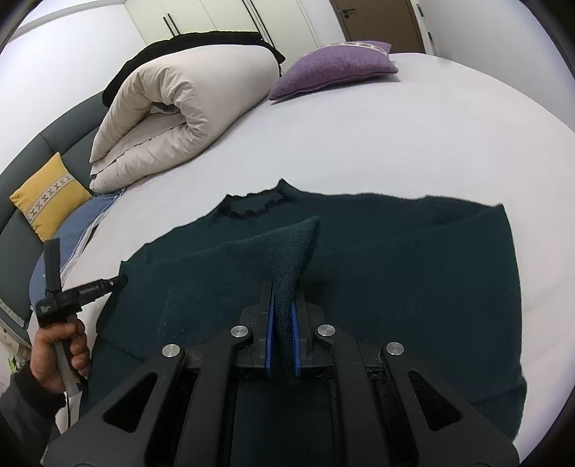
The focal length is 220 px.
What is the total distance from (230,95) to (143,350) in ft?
2.10

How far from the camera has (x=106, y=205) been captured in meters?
0.74

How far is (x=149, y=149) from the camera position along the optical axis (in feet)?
1.88

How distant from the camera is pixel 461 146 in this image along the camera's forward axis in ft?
0.64

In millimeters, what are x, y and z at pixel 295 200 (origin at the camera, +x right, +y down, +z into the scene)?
(14, -35, 237)

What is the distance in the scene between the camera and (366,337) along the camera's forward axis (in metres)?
0.13

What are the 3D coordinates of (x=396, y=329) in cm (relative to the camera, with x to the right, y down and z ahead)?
(7.7, 6.5, 12.4)

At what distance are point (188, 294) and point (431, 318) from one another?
0.22 metres

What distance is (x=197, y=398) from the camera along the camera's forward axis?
0.149 feet

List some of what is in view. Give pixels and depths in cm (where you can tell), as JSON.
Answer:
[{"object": "white sheet", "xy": [413, 136], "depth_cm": 24.4}, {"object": "grey headboard", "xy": [65, 132]}, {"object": "brown door", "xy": [377, 18]}, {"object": "blue pillow", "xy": [77, 230]}]

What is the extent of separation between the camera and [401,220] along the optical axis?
0.17 m

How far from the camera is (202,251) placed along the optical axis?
9.42 inches

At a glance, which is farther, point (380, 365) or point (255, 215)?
point (255, 215)

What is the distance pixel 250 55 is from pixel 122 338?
96.0 centimetres

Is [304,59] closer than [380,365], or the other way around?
[380,365]

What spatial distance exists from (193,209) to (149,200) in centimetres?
24.9

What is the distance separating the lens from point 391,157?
0.767ft

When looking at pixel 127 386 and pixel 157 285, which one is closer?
pixel 127 386
